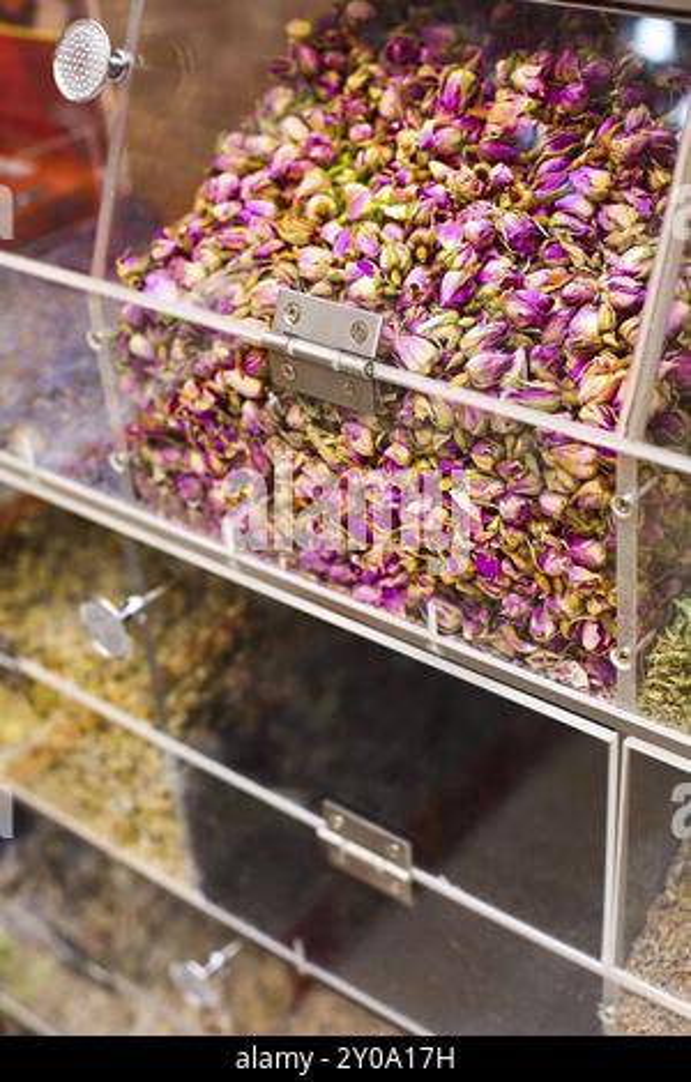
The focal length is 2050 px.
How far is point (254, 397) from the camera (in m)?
0.757
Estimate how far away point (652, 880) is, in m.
0.758
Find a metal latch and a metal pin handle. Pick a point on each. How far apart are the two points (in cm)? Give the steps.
Metal latch: pixel (325, 351), depth ≈ 72.5 cm
Metal pin handle: pixel (114, 622), depth ≈ 88.1 cm
Offset across the image ≈ 13.8 cm
Depth offset = 88.1 - 72.5 = 15.6 cm
Distance = √(offset across the image² + depth offset²) = √(13.8² + 15.6²) = 20.8 cm
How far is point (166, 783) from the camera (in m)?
0.939
